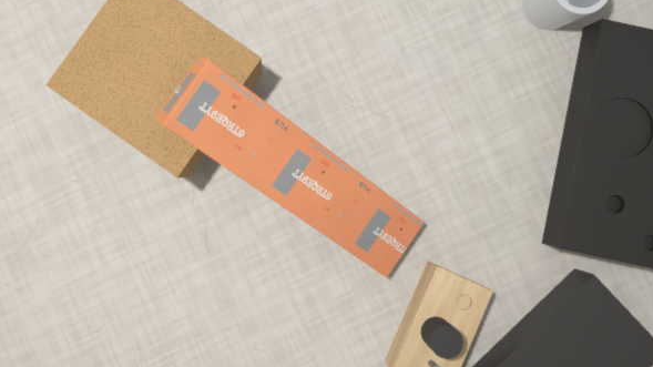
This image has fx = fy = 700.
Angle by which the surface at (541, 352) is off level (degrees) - 0 degrees
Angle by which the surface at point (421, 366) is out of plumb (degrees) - 89 degrees
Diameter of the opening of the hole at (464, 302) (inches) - 0.4 inches
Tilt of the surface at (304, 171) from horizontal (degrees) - 26 degrees
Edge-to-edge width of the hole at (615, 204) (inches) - 0.5 inches
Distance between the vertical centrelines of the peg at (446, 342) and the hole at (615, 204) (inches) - 5.7 inches
